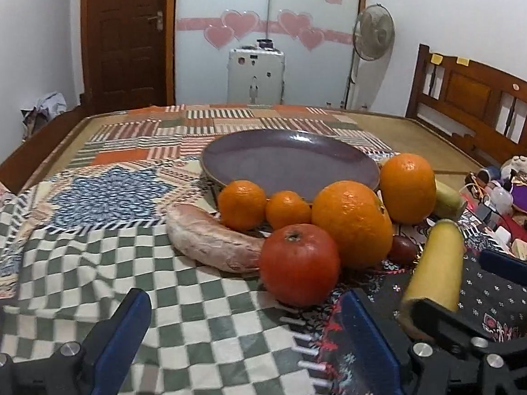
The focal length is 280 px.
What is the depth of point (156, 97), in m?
2.430
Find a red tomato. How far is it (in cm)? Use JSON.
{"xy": [299, 263], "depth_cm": 14.3}
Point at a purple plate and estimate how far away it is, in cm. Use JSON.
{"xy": [288, 160], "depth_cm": 32.4}
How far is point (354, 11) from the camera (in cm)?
173.3
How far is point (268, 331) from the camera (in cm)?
14.9
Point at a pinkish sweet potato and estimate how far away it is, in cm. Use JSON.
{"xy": [210, 240], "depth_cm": 18.2}
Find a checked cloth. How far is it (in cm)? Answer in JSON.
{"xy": [201, 356], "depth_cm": 13.4}
